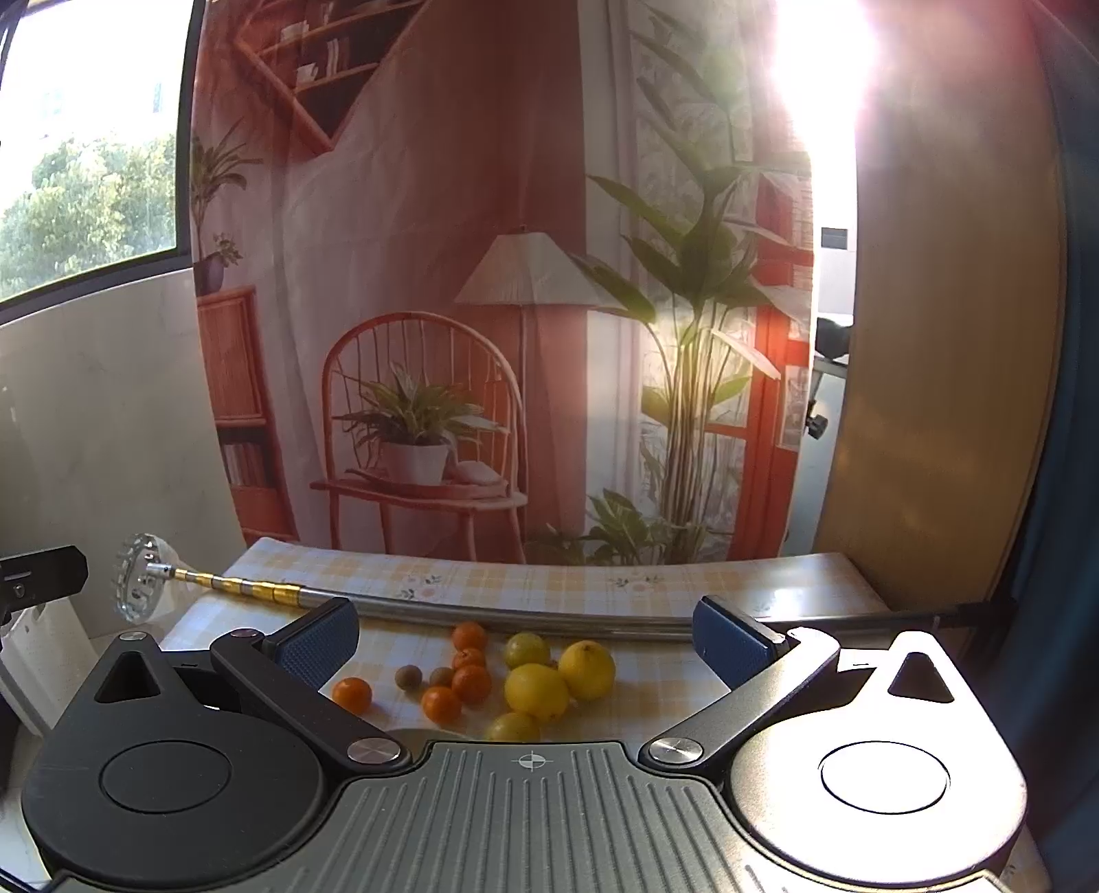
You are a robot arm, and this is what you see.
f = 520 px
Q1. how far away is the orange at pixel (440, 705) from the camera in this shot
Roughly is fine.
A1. 438 mm

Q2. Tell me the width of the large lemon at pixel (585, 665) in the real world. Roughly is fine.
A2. 49 mm

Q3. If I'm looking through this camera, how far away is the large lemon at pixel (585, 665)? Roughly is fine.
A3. 450 mm

